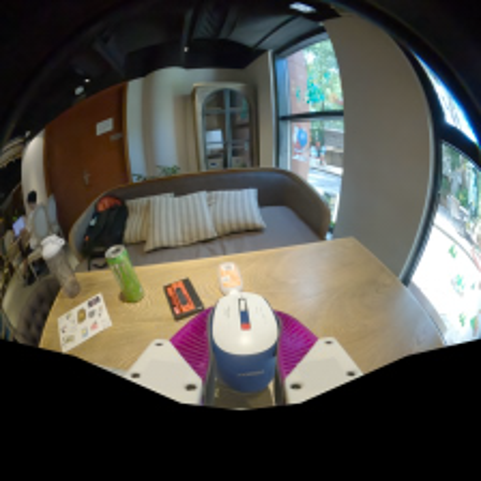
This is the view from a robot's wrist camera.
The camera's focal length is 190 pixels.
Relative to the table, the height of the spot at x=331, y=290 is 0.0 cm.
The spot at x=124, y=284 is 6.7 cm above the table.
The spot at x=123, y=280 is 8.0 cm above the table.
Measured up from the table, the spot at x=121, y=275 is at 9.8 cm.
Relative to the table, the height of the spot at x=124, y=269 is 10.8 cm.
